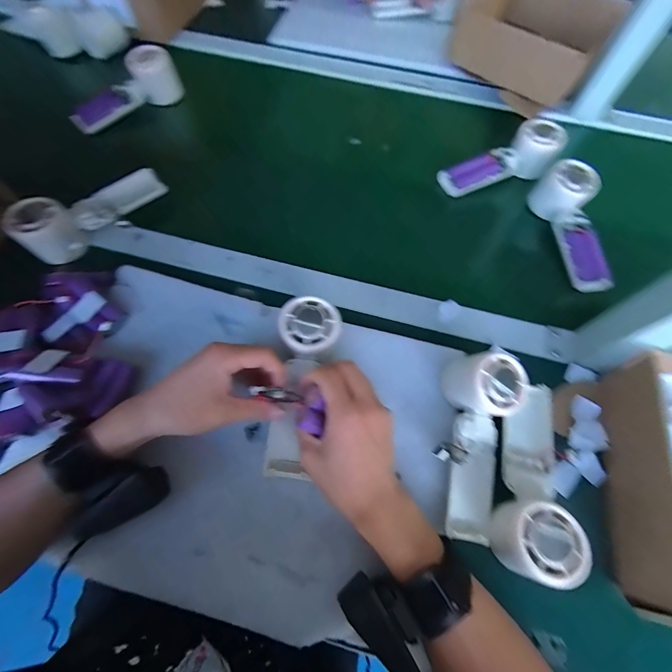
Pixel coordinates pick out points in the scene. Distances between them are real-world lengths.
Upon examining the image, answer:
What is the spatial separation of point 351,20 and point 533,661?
932mm

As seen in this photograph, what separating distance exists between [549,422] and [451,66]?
0.612 meters

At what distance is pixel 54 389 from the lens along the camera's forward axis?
303mm

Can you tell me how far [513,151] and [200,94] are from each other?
50.7cm

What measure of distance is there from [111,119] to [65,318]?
1.101 feet

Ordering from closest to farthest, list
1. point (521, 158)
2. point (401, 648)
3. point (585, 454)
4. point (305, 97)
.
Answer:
point (401, 648) < point (585, 454) < point (521, 158) < point (305, 97)

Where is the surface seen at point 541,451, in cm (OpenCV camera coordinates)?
(19.2, 10.8, 31.2)

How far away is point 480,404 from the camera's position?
30.6cm

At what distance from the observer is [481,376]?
29.9 cm

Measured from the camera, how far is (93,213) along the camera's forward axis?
15.36 inches

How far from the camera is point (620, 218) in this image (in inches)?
29.42

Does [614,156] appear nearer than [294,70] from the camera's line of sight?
No

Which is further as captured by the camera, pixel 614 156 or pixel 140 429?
pixel 614 156

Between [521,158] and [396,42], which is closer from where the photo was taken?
[521,158]

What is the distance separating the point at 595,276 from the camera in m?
0.412

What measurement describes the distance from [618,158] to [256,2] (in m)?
0.898

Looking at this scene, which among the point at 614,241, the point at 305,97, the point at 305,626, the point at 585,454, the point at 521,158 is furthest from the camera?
the point at 614,241

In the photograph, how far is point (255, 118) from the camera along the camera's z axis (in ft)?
2.311

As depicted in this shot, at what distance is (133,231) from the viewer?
41.0 centimetres

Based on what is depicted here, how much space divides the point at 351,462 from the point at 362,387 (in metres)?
0.059

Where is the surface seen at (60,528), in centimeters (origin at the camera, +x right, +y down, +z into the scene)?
(-22.1, 15.4, 26.7)

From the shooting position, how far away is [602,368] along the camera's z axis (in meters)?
0.352

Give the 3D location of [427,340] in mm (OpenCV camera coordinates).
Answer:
(104, 5, 378)
